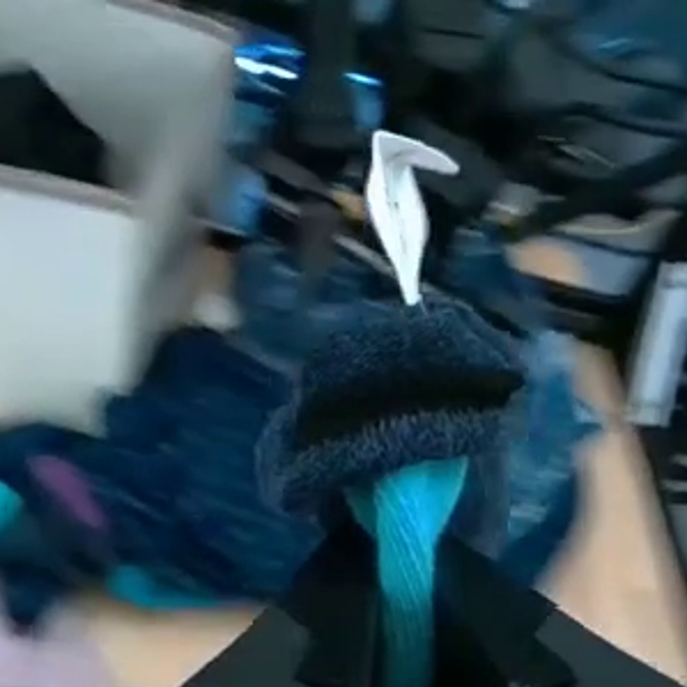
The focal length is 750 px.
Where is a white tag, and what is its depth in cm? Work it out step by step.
Position in the image: (660, 354)
Endpoints: (643, 426), (680, 264)
Apparent size = √((680 − 643)² + (426 − 264)²) = 166 px
Physical size ≈ 16.4 cm
Depth = focal length × physical size / apparent size = 750 × 16.4 / 166 = 74.1 cm
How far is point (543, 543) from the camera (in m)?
0.548
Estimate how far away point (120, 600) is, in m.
0.454
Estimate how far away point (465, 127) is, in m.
0.429
